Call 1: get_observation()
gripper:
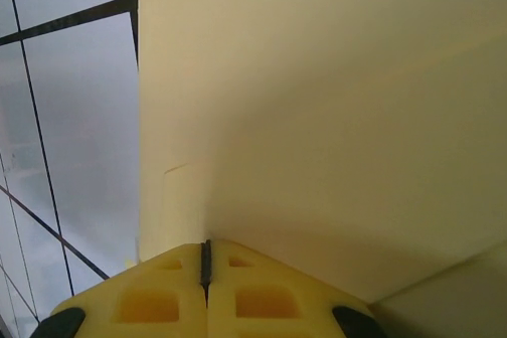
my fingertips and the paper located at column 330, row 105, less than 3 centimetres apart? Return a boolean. False
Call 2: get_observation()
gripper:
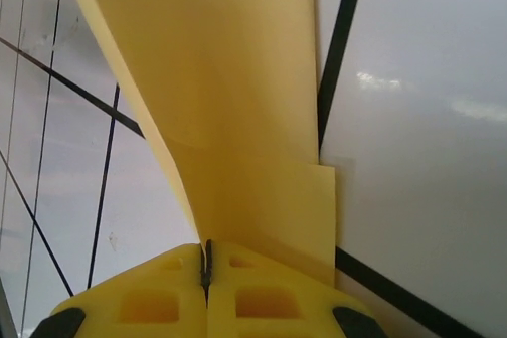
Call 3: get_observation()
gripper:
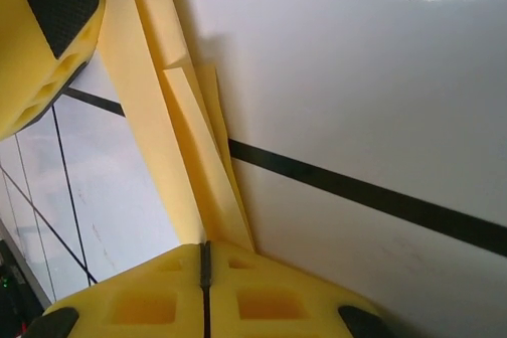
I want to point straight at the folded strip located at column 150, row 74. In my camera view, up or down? Up.
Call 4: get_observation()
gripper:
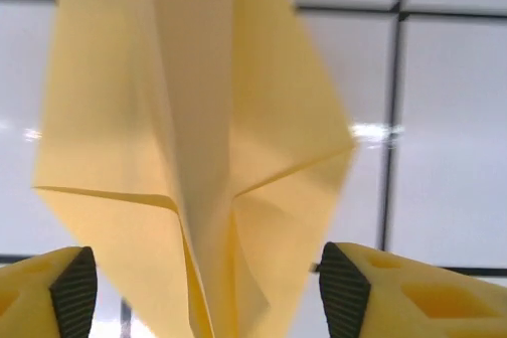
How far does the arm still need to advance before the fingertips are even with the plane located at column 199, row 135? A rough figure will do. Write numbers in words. Six centimetres.
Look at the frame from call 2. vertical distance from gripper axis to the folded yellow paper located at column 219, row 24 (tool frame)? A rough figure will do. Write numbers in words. Up five centimetres.
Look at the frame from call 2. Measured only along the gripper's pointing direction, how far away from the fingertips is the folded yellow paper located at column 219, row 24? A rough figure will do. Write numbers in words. Three centimetres.
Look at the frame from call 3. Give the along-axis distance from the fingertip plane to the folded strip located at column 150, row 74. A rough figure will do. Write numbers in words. Two centimetres.
